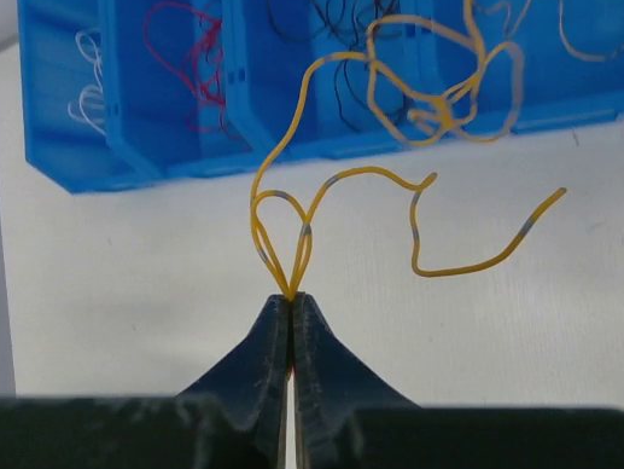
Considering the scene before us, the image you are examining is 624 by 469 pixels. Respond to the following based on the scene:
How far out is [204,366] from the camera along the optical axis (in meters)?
0.591

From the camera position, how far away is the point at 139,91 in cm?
51.0

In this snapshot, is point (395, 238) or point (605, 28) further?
point (395, 238)

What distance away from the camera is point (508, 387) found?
1.411 feet

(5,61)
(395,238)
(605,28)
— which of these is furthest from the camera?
(5,61)

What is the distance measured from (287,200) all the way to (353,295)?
11.5 centimetres

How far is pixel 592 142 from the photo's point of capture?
39.5 centimetres

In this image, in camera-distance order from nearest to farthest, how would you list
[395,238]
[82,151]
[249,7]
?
[249,7] < [395,238] < [82,151]

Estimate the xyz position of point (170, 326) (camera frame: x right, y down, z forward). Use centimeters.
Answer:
(-17.1, 11.0, 61.6)

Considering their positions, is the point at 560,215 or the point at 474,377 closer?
the point at 560,215

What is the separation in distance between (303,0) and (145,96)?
0.594 ft

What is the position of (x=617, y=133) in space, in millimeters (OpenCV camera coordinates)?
(224, -74, 386)

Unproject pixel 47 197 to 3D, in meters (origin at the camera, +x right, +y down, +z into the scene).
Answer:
(-0.384, -0.054, 0.735)

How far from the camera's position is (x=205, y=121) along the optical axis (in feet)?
1.873

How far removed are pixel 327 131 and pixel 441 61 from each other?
0.538ft

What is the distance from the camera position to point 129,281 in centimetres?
65.1

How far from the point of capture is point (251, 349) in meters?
0.097

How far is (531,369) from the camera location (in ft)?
1.381

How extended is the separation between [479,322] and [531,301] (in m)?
0.045

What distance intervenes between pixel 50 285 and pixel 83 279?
79 mm

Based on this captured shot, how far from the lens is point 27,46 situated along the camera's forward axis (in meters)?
0.566

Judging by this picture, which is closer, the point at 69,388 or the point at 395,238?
the point at 395,238

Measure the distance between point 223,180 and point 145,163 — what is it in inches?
3.49
